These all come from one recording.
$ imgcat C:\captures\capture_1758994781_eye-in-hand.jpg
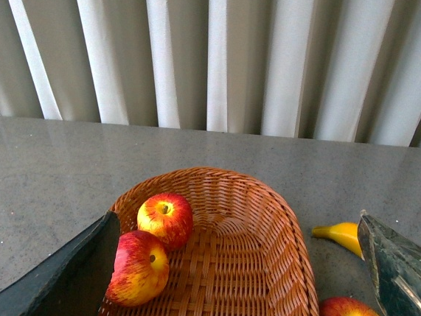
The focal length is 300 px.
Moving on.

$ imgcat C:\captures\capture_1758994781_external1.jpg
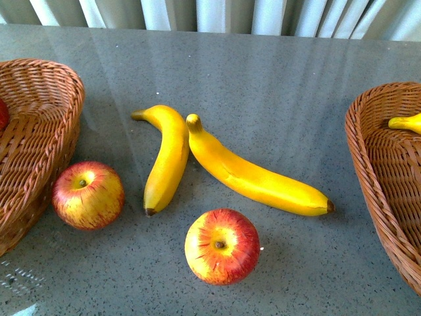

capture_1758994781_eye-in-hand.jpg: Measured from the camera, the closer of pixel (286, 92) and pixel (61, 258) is pixel (61, 258).
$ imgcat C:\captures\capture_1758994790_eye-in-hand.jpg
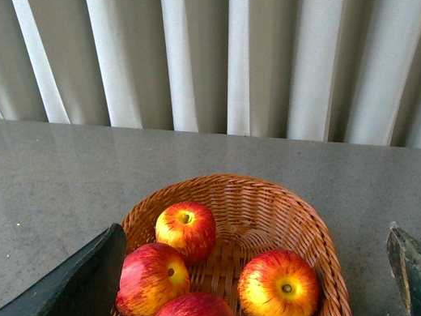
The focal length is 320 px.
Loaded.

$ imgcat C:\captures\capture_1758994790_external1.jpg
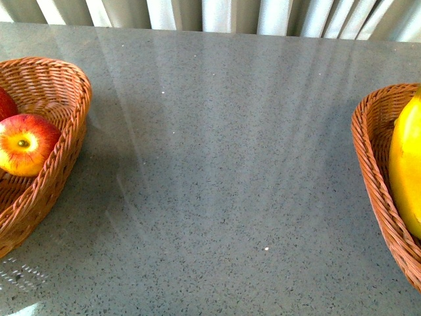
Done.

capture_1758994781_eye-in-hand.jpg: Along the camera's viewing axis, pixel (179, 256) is fourteen inches out.
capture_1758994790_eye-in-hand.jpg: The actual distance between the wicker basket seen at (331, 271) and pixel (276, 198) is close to five inches.
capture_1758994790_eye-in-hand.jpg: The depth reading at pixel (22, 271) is sixteen inches.
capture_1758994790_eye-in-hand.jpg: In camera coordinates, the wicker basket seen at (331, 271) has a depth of twelve inches.
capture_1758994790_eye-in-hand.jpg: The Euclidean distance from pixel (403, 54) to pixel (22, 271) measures twenty-six inches.
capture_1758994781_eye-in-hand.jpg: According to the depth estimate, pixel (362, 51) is twenty-two inches from the camera.
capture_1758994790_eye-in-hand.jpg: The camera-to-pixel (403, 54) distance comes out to twenty-two inches.
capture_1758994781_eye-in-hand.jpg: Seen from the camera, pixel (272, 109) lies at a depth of twenty-six inches.
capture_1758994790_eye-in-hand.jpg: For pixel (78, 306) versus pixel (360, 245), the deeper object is pixel (360, 245).
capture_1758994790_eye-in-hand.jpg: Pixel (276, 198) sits sixteen inches from the camera.
